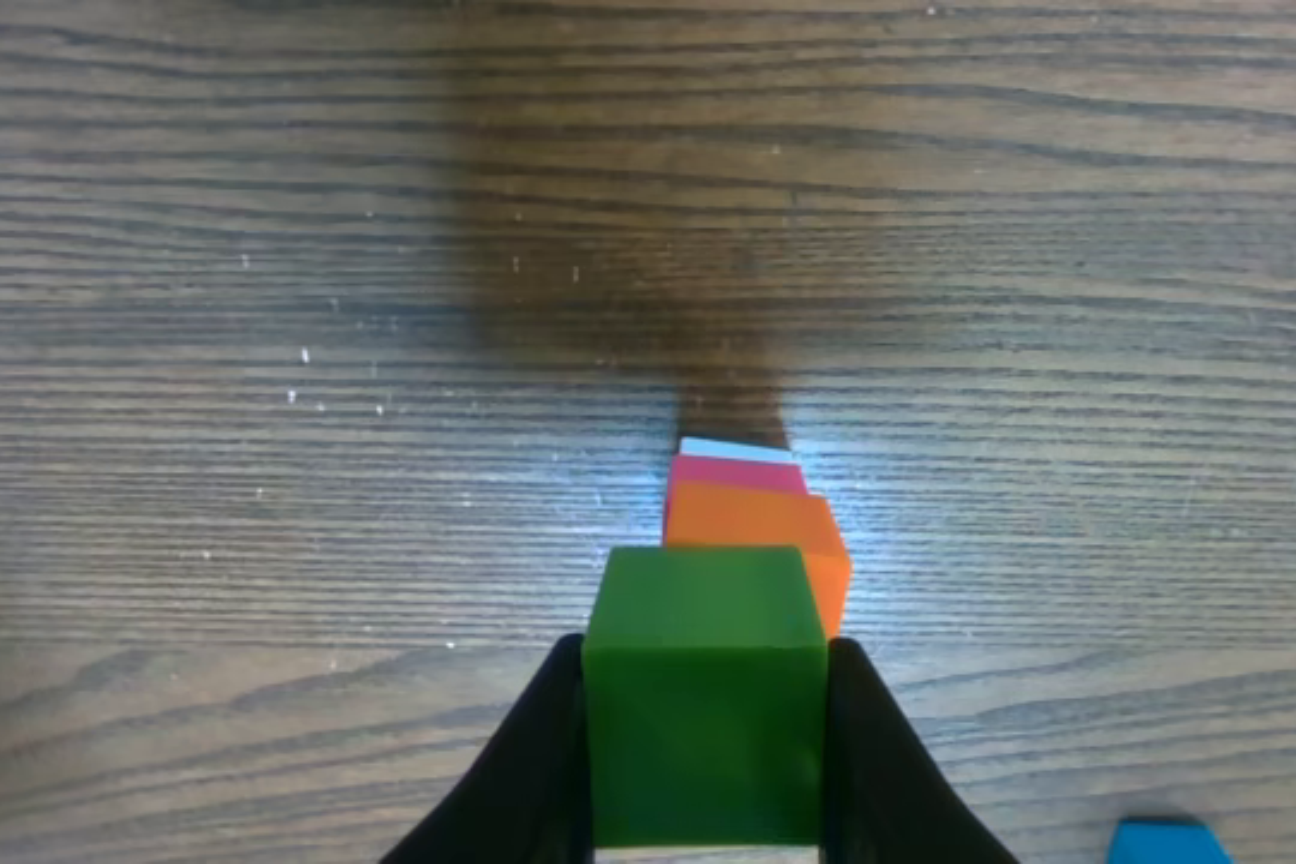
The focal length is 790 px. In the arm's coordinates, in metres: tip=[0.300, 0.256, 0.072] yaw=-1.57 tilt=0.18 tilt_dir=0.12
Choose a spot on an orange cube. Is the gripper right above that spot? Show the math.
Orange cube: at (718, 514)
Where the gripper would land: (704, 681)
Gap right in the image ≈ 0.001 m
Gap up in the image ≈ 0.007 m
Image right, in the arm's axes = (cos(yaw), sin(yaw)) = (cos(-1.57), sin(-1.57)) = (0.001, -1.000)
Image up, in the arm's axes = (-sin(yaw), cos(yaw)) = (1.000, 0.001)
Move = gap right · image right + gap up · image up = 0.001 · (0.001, -1.000) + 0.007 · (1.000, 0.001) = (0.007, -0.001) m
Goal = tip + move = (0.300, 0.256) + (0.007, -0.001) = (0.307, 0.255) m
Distance to move = √(0.007² + (-0.001)²) = 0.007 m
Lined up (within 0.02 m)? 0.007 < 0.02, so yes
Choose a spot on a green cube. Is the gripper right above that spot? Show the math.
Green cube: at (709, 644)
Where the gripper would land: (704, 681)
Gap right in the image ≈ 0.001 m
Gap up in the image ≈ 0.013 m
Image right, in the arm's axes = (cos(yaw), sin(yaw)) = (cos(-1.57), sin(-1.57)) = (0.001, -1.000)
Image up, in the arm's axes = (-sin(yaw), cos(yaw)) = (1.000, 0.001)
Move = gap right · image right + gap up · image up = 0.001 · (0.001, -1.000) + 0.013 · (1.000, 0.001) = (0.013, -0.001) m
Goal = tip + move = (0.300, 0.256) + (0.013, -0.001) = (0.313, 0.255) m
Distance to move = √(0.013² + (-0.001)²) = 0.013 m
Lined up (within 0.02 m)? 0.013 < 0.02, so yes
